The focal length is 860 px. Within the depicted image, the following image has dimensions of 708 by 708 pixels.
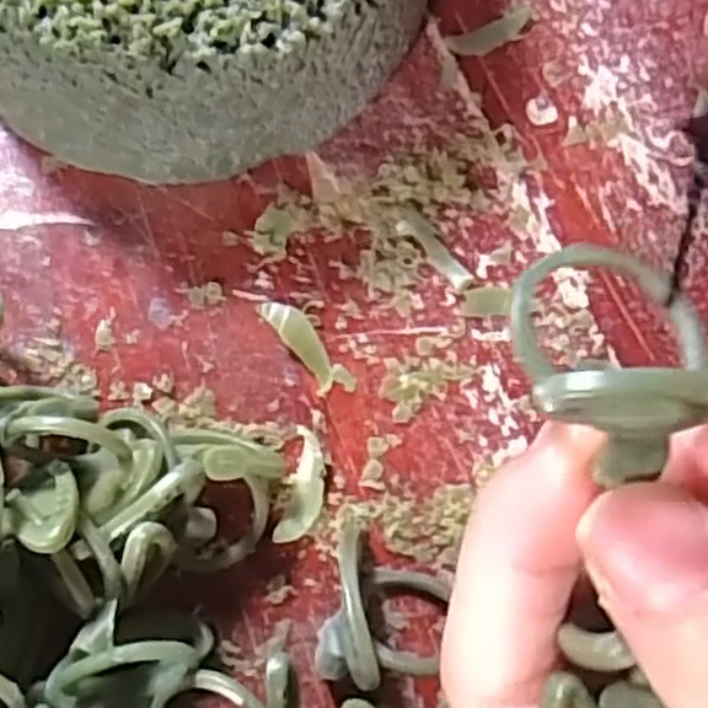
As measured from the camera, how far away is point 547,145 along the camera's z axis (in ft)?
0.640

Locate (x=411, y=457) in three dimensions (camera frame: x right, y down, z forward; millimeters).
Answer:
(10, 19, 177)

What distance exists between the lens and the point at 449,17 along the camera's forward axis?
196 millimetres

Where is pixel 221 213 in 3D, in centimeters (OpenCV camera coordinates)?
(-2.9, -3.0, 17.9)

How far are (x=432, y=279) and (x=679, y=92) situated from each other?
74mm

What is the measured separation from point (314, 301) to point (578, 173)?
0.214 feet

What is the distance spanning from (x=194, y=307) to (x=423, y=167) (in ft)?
0.190

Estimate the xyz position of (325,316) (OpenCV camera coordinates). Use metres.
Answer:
(-0.007, -0.008, 0.179)

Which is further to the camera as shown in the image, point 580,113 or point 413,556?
point 580,113

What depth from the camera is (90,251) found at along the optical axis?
17.2 centimetres

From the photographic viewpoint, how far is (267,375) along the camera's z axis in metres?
0.175

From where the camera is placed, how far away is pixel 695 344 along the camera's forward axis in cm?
19.1

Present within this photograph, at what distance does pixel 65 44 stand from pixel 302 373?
0.078 meters

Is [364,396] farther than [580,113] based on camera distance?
No

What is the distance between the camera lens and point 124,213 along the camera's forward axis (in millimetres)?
175

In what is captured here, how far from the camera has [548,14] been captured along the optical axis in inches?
7.94

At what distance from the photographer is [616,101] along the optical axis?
0.656 ft

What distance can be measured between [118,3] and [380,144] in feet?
0.230

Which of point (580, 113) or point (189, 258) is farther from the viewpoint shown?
point (580, 113)

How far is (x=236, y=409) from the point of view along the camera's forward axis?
17.2cm

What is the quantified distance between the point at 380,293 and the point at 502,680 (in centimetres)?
8.2
